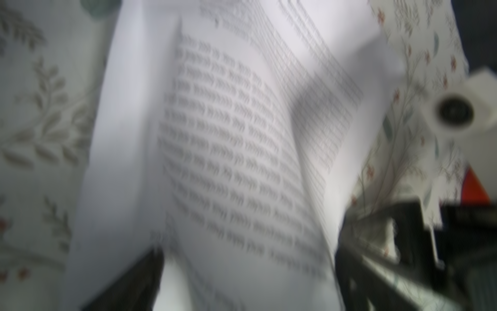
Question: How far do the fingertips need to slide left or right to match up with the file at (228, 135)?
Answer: 8 mm left.

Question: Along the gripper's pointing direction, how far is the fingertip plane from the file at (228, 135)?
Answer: ~8 mm.

